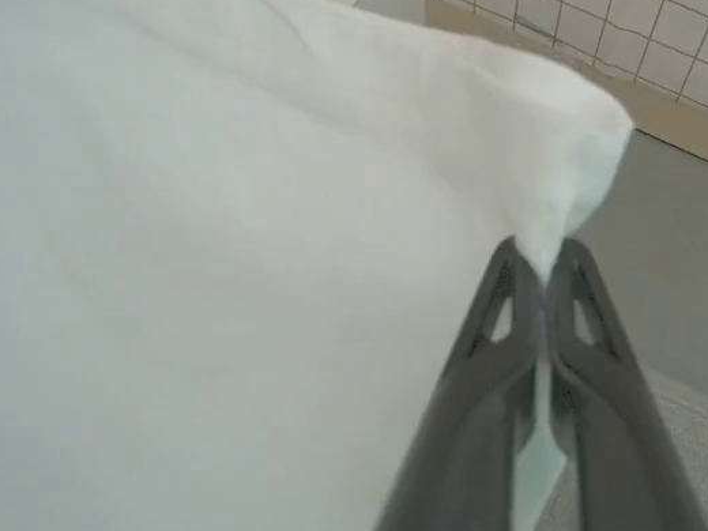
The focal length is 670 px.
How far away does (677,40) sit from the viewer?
0.586m

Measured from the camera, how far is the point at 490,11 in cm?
71.1

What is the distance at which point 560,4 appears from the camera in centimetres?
64.2

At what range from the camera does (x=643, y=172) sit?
0.688 m

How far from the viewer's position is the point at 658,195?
675 millimetres
